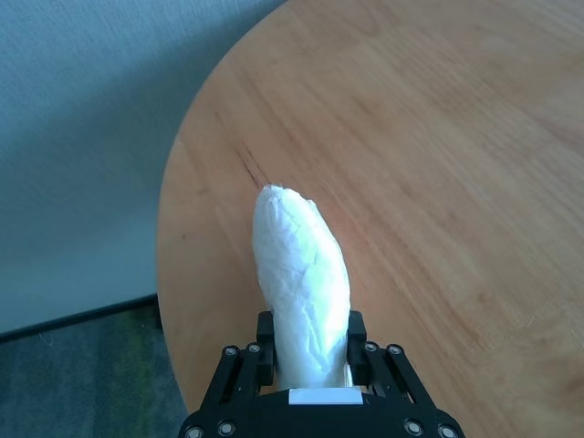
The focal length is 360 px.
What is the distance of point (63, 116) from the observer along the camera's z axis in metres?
0.461

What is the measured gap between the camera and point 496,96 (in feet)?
0.871

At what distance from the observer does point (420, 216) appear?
0.742ft

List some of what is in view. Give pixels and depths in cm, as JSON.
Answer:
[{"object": "counter", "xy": [438, 164], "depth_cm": 24.3}, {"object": "sandbag", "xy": [303, 287], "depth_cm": 15.9}]

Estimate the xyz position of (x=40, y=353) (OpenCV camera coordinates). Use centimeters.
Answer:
(-68.7, 36.4, 98.5)

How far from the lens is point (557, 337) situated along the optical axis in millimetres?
183

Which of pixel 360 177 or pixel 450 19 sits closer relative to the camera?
pixel 360 177

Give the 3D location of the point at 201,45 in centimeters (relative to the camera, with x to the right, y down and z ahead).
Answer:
(-10.3, -21.1, 42.3)

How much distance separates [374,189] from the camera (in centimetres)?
24.1

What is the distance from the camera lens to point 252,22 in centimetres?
41.2

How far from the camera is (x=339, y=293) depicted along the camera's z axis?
16.1cm

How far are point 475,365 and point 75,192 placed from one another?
605mm

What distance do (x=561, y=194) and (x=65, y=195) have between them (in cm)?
64.1

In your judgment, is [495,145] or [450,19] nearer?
[495,145]

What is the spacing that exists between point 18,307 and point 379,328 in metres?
0.944

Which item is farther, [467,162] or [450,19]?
[450,19]

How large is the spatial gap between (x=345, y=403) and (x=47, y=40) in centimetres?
46.5

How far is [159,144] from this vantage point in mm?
533
